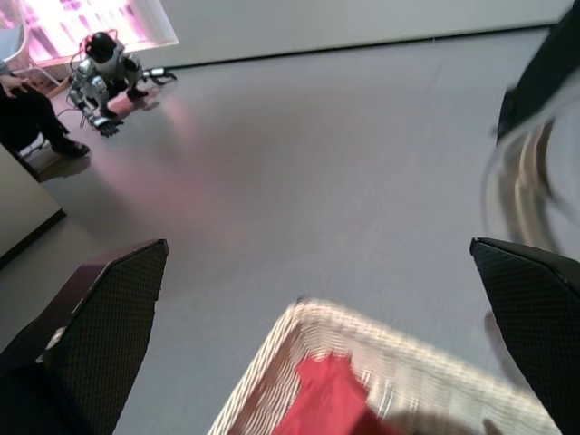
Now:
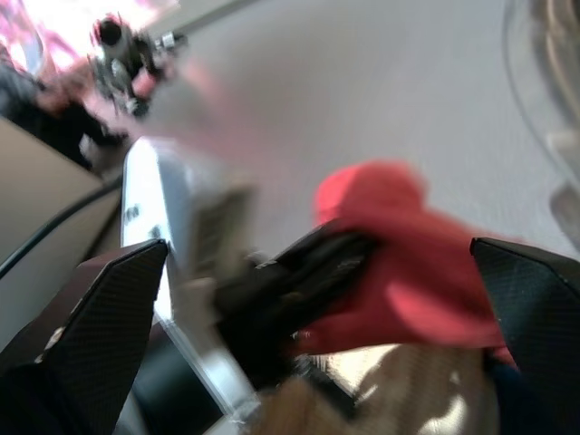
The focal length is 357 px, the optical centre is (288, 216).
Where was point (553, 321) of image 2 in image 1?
on the gripper
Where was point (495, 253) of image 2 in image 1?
on the gripper
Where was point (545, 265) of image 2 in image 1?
on the gripper
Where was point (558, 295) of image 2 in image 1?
on the gripper
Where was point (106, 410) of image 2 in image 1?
on the gripper
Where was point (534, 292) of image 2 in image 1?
on the gripper
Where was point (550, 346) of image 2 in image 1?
on the gripper
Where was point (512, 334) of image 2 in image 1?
on the gripper
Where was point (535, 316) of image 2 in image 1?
on the gripper
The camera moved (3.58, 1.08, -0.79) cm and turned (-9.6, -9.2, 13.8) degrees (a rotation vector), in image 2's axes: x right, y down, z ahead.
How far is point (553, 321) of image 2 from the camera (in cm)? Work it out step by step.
Match in image 1: it moves with the camera, so can't triangulate
Depth ≈ 7.3 cm
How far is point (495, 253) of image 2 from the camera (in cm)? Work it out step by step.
Match in image 1: it moves with the camera, so can't triangulate
Depth ≈ 9.1 cm
